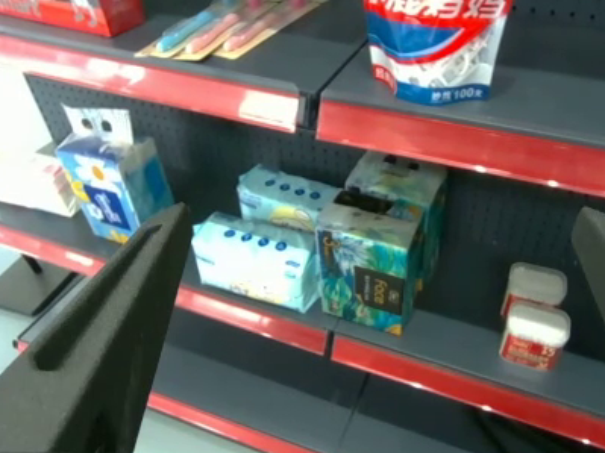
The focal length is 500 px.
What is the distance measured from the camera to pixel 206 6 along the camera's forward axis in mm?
713

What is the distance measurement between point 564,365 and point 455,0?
1.772 feet

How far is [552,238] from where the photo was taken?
0.763 metres

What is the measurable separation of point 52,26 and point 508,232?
0.716 metres

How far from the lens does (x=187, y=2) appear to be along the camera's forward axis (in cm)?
73.3

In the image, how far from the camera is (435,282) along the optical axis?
813 mm

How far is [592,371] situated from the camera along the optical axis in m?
0.683

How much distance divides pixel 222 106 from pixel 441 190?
0.341 meters

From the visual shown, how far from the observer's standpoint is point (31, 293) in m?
1.492

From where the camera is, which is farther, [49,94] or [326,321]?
[49,94]

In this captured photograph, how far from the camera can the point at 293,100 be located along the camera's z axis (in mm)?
516

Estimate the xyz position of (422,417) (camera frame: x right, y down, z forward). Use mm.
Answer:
(247, 393, 999)

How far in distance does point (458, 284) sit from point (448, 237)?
0.284 feet

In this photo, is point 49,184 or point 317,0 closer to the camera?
point 317,0

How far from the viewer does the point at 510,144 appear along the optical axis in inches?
17.28

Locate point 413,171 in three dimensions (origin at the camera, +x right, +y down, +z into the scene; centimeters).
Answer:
(16.3, -8.0, 72.6)

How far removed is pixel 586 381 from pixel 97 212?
0.822 meters

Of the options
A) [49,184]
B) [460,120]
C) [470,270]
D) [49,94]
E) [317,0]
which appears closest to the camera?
[460,120]

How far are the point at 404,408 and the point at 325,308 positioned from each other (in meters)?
0.394

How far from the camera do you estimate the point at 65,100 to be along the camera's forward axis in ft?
3.625

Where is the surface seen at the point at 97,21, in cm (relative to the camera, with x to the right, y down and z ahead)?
(-24.6, -24.8, 63.6)

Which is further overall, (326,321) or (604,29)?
(326,321)

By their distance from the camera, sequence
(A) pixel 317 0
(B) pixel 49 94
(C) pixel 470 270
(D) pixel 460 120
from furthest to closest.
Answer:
(B) pixel 49 94 → (C) pixel 470 270 → (A) pixel 317 0 → (D) pixel 460 120
